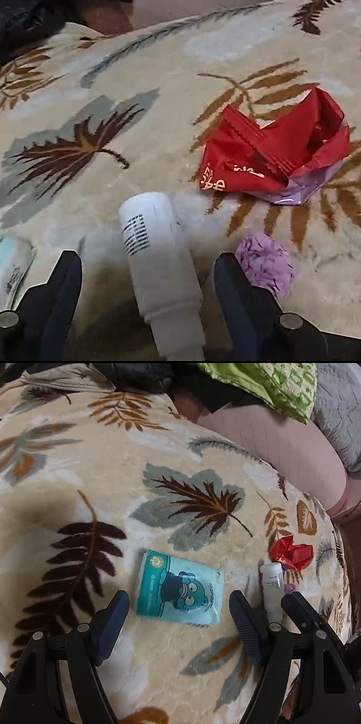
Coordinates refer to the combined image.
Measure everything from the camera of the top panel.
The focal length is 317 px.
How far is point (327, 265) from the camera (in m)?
0.127
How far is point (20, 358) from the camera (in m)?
0.066
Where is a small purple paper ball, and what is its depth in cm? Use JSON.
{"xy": [265, 263], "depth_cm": 12.2}
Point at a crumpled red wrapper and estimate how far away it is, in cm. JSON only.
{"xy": [276, 149], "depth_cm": 14.7}
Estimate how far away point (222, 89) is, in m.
0.230
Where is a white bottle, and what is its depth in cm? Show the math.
Pixel: (163, 274)
Edge pixels: (137, 304), (201, 287)
Apparent size = sqrt((201 - 137)^2 + (304 - 287)^2) = 66 px
Actual size ≈ 2.8 cm
Distance = focal length * actual size / apparent size = 317 * 2.8 / 66 = 13.4 cm
